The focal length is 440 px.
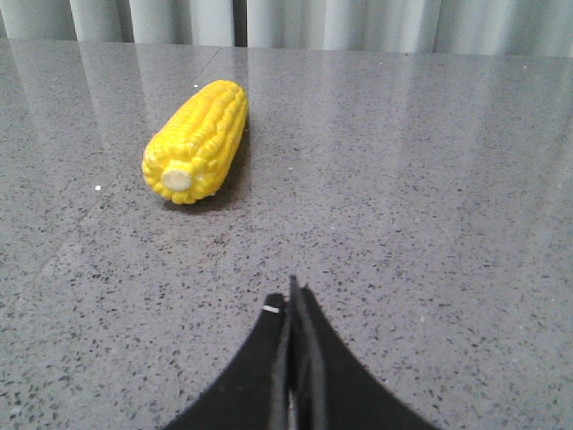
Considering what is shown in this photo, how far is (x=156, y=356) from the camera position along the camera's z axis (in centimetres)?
18.0

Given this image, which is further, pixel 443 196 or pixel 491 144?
pixel 491 144

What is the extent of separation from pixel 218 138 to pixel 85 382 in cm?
15.1

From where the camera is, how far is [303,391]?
0.253 feet

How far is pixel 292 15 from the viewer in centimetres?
65.7

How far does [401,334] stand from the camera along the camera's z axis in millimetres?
192

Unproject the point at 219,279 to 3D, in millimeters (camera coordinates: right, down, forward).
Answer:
(-32, 37, 220)

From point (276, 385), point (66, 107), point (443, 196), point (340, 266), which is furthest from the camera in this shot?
point (66, 107)

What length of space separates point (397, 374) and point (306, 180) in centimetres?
16.1

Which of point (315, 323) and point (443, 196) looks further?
point (443, 196)

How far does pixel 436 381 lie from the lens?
17.3cm

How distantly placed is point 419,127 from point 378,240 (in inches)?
7.36

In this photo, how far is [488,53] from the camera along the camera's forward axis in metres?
0.664

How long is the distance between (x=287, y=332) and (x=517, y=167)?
30.3 centimetres

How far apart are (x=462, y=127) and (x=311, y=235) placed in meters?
0.224

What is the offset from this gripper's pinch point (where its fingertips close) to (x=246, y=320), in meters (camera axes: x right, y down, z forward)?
(-0.020, 0.020, 0.081)

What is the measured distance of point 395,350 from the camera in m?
0.185

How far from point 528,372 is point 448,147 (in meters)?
0.221

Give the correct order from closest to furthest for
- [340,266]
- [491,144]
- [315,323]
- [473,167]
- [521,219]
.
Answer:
1. [315,323]
2. [340,266]
3. [521,219]
4. [473,167]
5. [491,144]

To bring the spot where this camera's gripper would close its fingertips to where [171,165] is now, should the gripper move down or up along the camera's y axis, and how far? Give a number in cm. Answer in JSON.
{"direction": "up", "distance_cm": 5.4}

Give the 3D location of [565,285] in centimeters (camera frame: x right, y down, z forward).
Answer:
(14.0, 4.0, 22.2)

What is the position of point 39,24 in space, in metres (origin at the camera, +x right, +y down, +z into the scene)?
(-0.371, -0.274, 0.676)

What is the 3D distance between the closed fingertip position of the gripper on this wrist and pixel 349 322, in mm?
88

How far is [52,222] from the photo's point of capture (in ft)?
0.851

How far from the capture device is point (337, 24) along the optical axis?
647 mm

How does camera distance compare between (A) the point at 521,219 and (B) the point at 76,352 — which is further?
(A) the point at 521,219

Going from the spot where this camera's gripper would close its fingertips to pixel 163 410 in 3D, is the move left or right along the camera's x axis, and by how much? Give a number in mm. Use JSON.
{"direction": "left", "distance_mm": 46}
